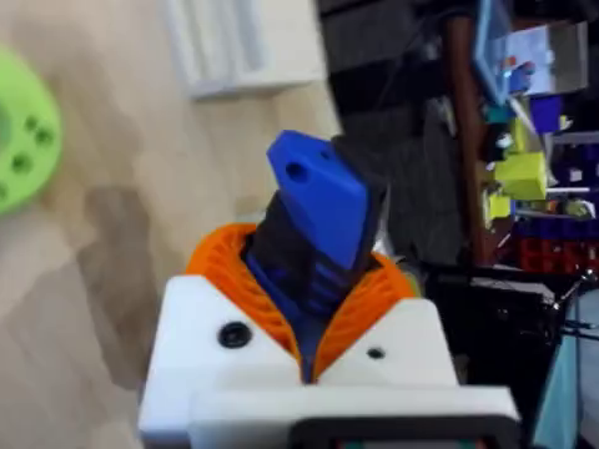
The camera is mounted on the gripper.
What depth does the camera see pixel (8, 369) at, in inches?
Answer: 9.2 in
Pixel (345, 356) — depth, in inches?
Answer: 5.5 in
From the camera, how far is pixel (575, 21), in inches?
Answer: 54.0 in
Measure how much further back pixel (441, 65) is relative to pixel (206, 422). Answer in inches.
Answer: 45.6 in
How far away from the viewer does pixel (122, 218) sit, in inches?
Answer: 11.1 in
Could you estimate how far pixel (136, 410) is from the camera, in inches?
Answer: 11.6 in
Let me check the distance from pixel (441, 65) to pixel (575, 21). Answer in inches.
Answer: 19.6 in
